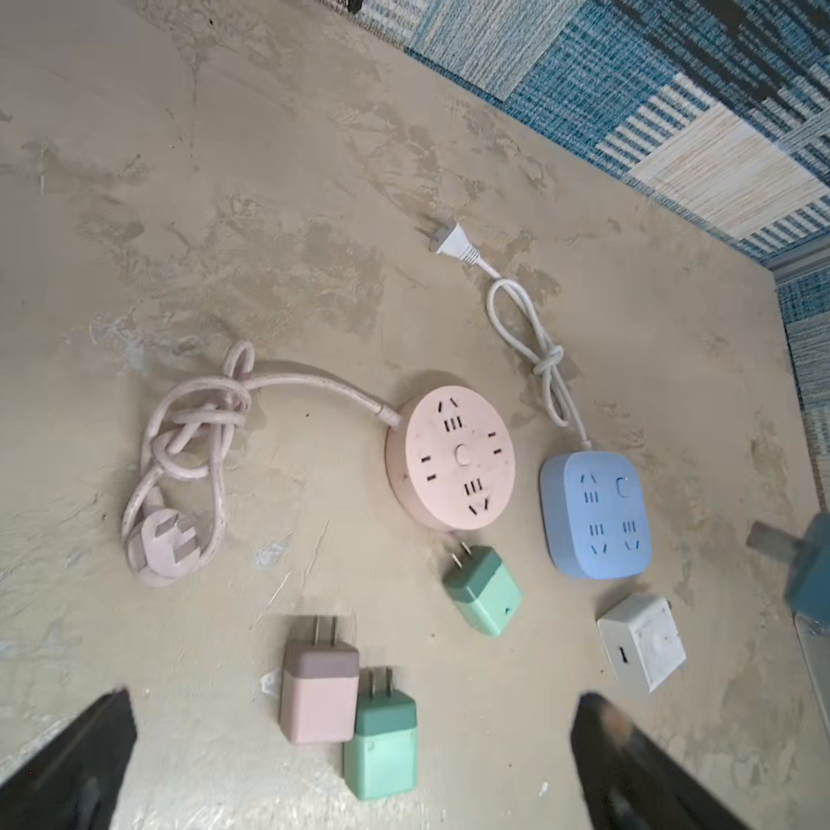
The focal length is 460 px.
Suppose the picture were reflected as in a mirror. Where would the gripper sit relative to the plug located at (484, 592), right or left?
right
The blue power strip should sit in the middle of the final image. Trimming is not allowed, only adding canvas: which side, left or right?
right
